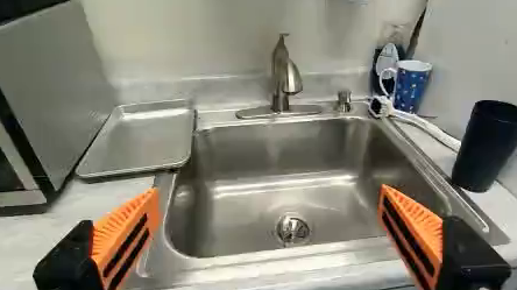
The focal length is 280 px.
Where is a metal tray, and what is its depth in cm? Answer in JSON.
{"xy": [139, 140], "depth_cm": 71.1}
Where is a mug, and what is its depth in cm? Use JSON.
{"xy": [410, 87], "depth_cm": 76.5}
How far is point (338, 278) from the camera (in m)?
0.41
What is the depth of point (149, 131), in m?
0.75
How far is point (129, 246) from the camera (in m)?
0.14
